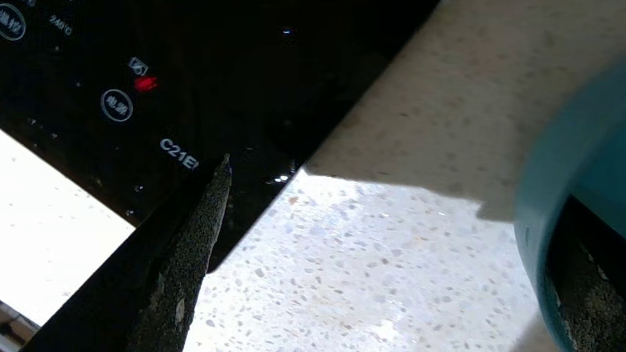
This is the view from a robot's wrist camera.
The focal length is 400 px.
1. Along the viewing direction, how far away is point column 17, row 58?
6.4 in
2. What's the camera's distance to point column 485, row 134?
5.7 in
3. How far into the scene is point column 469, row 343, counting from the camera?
6.9 in
